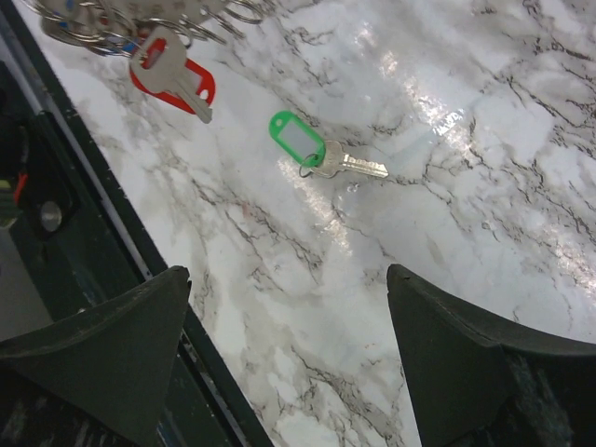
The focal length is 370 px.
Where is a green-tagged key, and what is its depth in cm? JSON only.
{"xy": [299, 140], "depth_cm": 25.2}
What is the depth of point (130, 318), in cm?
9.8
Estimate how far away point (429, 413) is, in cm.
10.1
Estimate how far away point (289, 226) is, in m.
0.261
